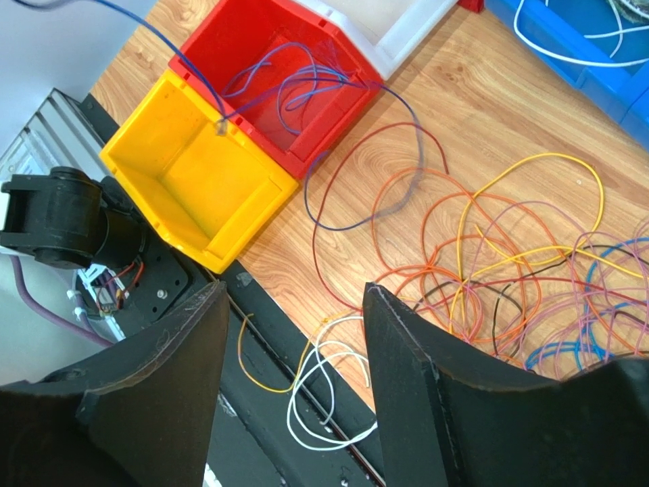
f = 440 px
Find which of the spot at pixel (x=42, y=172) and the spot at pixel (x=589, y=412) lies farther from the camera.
the spot at pixel (x=42, y=172)

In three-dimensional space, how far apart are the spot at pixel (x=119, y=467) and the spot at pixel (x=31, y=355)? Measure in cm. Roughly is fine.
~59 centimetres

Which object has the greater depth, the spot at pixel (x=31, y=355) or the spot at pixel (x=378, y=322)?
the spot at pixel (x=31, y=355)

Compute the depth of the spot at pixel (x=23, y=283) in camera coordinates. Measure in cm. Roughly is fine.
~55 centimetres

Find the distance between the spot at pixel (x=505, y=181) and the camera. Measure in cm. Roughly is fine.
~38 centimetres

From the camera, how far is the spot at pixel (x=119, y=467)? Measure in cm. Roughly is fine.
~6 centimetres

